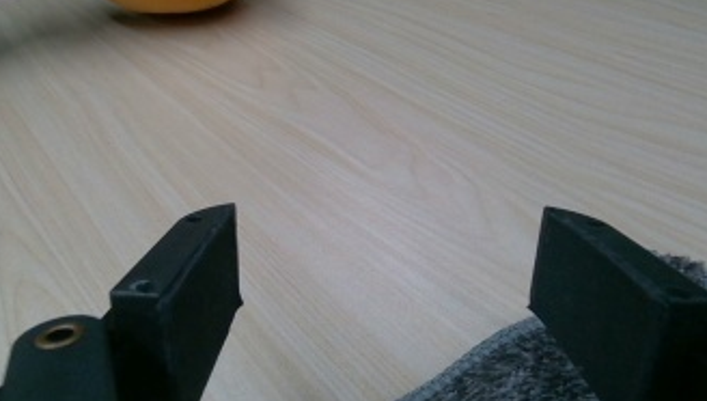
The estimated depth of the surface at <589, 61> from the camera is 12 in.
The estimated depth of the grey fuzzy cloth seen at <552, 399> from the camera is 5 in.
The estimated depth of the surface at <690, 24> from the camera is 13 in.
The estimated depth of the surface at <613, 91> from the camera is 11 in.
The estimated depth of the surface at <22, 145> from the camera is 11 in.
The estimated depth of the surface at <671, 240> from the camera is 8 in.
